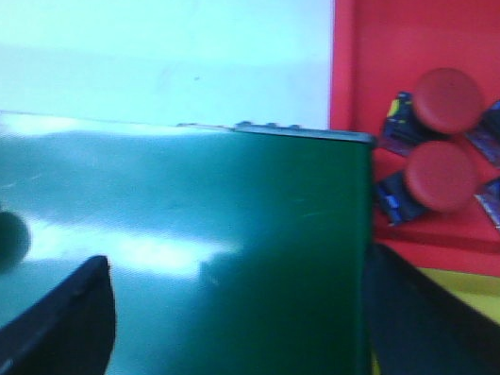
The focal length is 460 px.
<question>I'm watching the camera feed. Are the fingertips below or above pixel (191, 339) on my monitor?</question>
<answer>above</answer>
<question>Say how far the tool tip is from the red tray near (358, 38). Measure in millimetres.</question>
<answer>275</answer>
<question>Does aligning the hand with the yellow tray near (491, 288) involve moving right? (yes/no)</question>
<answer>yes</answer>
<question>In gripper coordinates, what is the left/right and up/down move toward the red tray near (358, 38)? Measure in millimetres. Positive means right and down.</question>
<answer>(89, -33)</answer>
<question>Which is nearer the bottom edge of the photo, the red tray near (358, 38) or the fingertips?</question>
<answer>the fingertips</answer>
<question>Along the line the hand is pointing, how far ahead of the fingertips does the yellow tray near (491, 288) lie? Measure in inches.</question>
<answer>5.8</answer>
